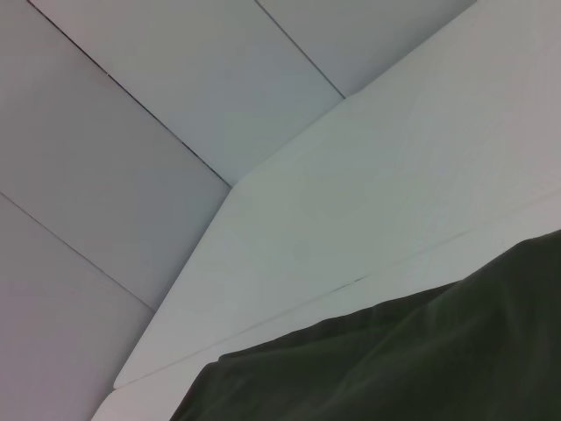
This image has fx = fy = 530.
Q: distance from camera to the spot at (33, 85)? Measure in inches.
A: about 42.2 in
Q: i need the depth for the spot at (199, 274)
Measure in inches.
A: about 39.3 in
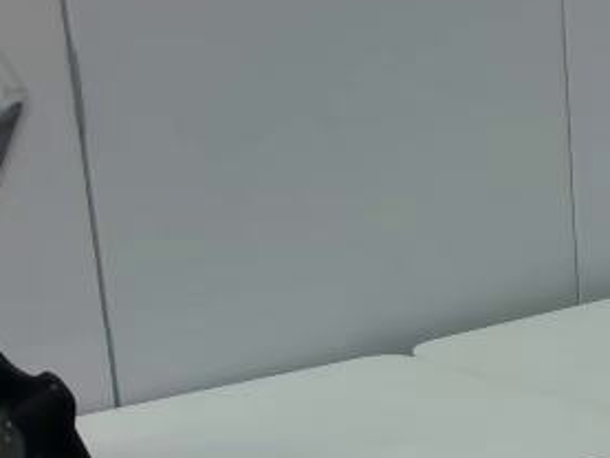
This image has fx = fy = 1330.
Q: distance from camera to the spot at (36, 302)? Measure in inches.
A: about 32.8 in
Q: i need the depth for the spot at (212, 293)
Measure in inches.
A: about 35.0 in
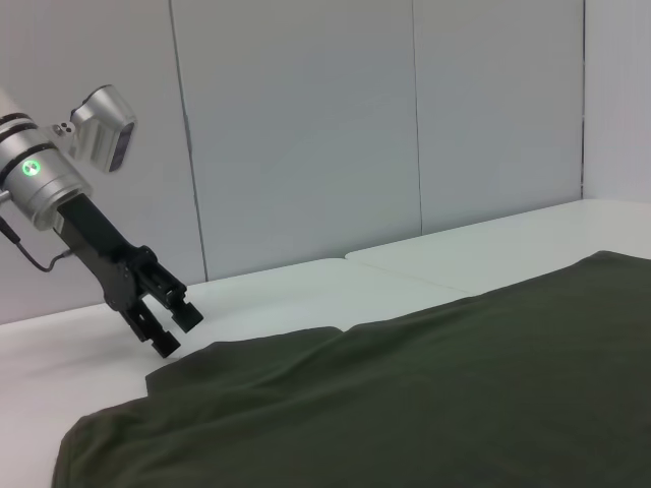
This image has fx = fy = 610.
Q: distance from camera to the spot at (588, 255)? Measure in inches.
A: about 31.7 in
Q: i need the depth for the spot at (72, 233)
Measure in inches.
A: about 22.9 in
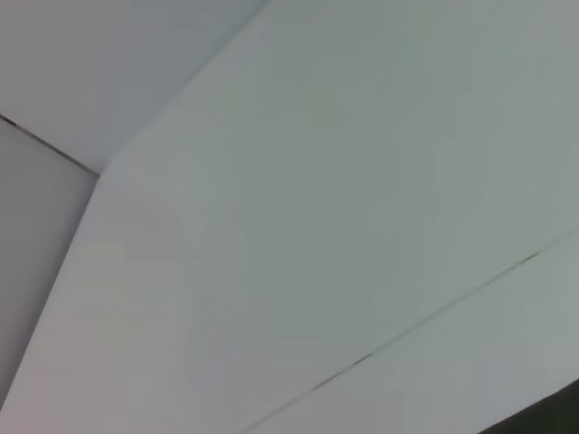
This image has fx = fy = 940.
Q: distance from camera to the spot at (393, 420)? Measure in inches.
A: about 16.8 in
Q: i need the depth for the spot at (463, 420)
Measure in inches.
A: about 15.1 in
